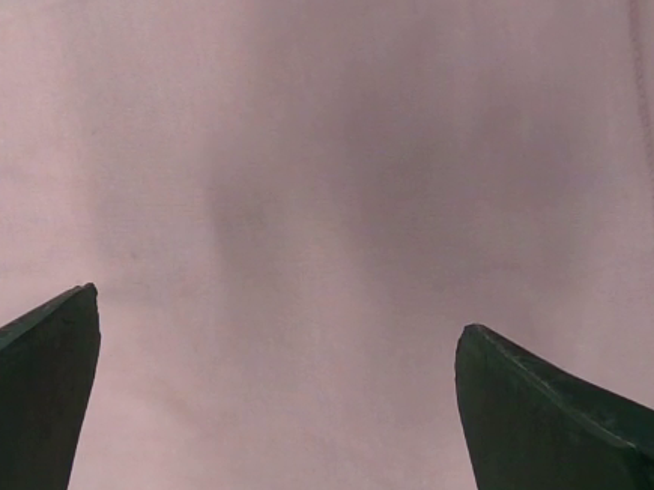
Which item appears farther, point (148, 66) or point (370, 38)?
point (148, 66)

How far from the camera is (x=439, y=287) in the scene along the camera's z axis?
0.191 m

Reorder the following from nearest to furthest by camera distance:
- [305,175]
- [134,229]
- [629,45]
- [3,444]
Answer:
[3,444]
[629,45]
[305,175]
[134,229]

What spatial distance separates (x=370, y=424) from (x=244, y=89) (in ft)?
0.365

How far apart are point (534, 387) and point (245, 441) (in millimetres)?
140

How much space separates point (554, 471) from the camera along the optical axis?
97 millimetres

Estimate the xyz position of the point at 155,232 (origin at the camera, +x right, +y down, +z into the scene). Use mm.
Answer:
(-58, -4, 214)

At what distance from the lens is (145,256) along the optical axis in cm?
21.7

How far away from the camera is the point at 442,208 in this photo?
0.609 ft

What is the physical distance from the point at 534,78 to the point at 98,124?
13.5 centimetres

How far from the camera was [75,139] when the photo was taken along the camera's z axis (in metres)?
0.215

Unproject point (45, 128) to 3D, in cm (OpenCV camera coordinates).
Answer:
(-9.7, -4.0, 21.7)

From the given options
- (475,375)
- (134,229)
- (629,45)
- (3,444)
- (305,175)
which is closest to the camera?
(3,444)

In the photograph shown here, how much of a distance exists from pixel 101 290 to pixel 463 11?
14.9 centimetres

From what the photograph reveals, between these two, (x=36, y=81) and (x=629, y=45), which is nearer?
(x=629, y=45)

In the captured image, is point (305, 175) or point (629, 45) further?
point (305, 175)

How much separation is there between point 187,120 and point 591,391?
14.4 cm

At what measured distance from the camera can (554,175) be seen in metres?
0.175

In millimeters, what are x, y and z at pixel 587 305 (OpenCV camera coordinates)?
(70, 17, 180)

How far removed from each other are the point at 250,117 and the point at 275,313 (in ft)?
0.202

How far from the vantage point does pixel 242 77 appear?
194 mm

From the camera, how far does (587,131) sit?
0.561ft

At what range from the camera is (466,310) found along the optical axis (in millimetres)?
190
